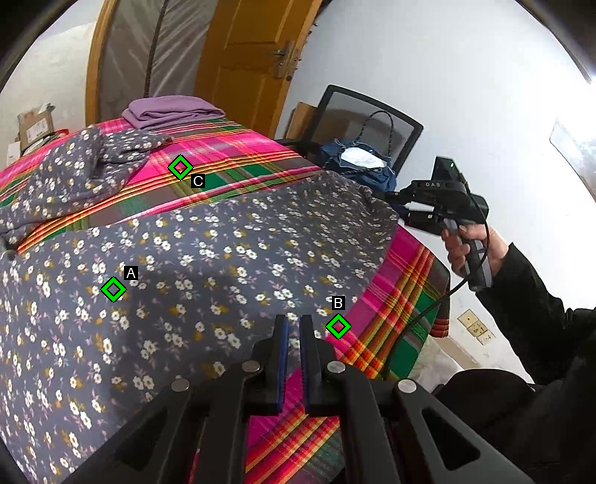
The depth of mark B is 0.167 meters.
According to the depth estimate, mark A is 0.124 meters from the camera.
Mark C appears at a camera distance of 0.261 meters.
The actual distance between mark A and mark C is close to 0.201 meters.
